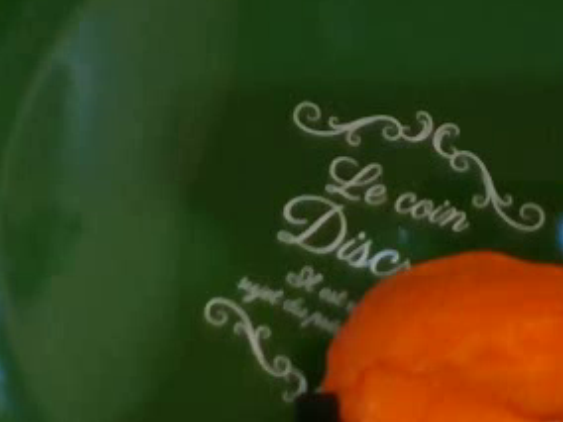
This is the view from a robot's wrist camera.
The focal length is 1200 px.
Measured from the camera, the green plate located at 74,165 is 25.3 centimeters away.
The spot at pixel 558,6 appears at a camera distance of 24.0 centimeters.
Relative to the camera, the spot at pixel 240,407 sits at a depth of 25.1 centimeters.
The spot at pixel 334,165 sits 24.6 centimeters from the camera.
